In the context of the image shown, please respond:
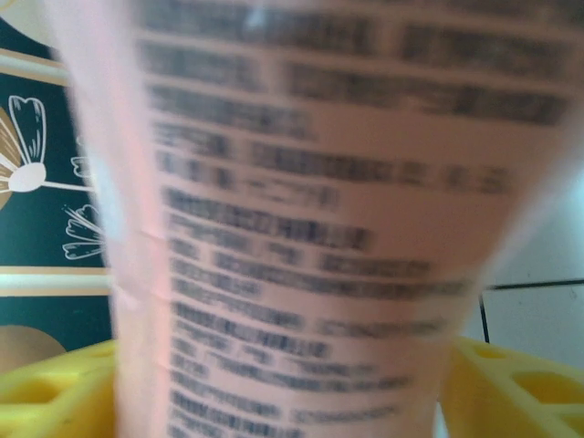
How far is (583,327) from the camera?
0.781 ft

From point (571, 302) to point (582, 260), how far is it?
0.098 ft

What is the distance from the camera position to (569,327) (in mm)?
245

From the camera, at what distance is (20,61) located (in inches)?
23.18

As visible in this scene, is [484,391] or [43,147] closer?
[484,391]

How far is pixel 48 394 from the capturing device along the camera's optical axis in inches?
2.84

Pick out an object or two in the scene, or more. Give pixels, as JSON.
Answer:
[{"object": "printed label", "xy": [301, 228]}]

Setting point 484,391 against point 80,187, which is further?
point 80,187

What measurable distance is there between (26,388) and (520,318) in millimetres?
310

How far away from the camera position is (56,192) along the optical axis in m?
0.570

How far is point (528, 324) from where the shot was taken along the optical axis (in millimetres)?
269

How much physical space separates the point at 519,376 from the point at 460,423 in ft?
0.058

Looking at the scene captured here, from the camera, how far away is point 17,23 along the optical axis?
60.0cm

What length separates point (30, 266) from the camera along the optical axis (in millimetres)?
533

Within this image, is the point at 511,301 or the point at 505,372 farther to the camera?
the point at 511,301

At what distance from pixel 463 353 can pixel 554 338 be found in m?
0.237

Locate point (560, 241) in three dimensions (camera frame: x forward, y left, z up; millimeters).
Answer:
(254, -192, -14)

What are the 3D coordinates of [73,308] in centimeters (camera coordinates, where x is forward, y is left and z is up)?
(54.5, 33.0, -13.4)
